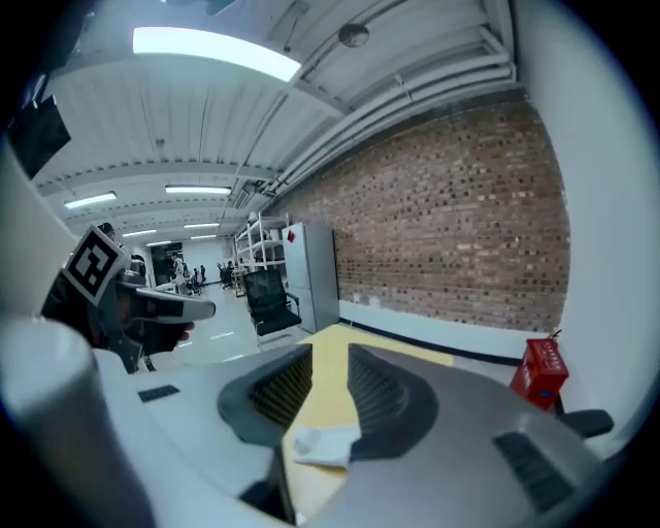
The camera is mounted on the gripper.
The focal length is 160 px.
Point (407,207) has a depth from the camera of 5 feet.
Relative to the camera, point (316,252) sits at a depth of 7 feet.
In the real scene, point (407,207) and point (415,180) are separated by 1 foot, point to point.
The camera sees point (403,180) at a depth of 5 feet.
